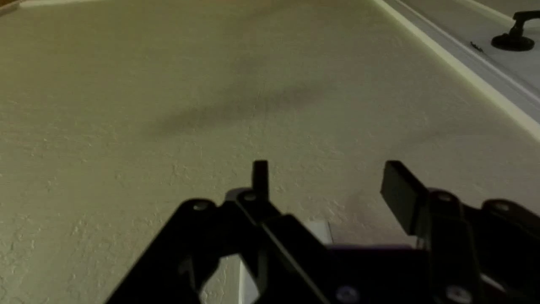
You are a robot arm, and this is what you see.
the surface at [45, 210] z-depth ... 33.4 cm
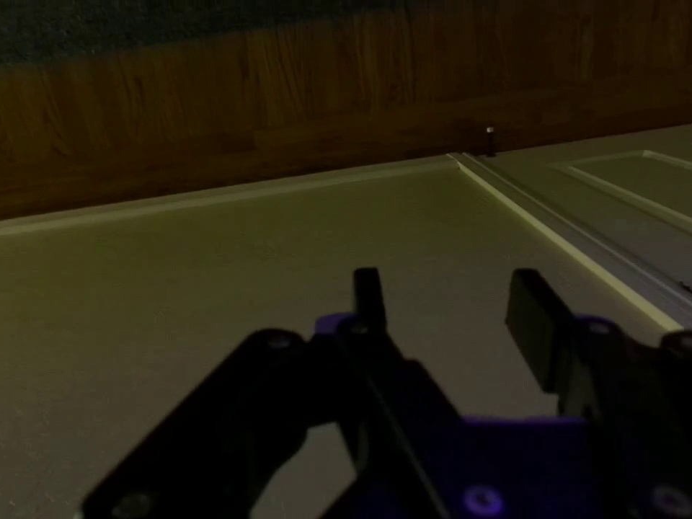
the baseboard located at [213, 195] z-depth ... 127.9 cm
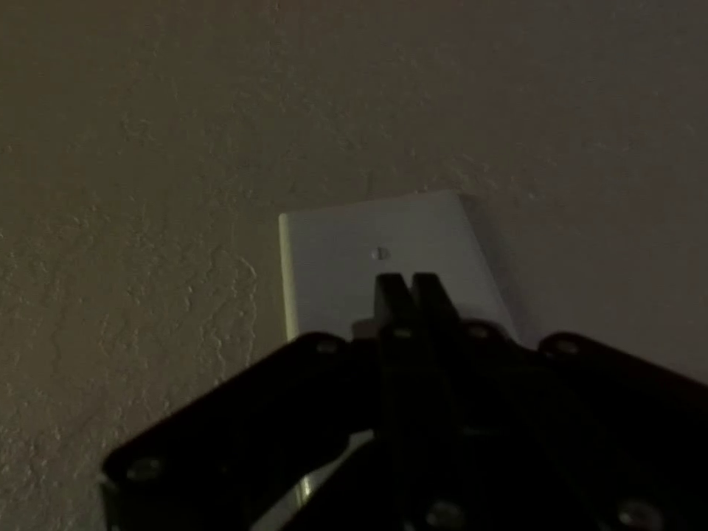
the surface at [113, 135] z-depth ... 29.7 cm
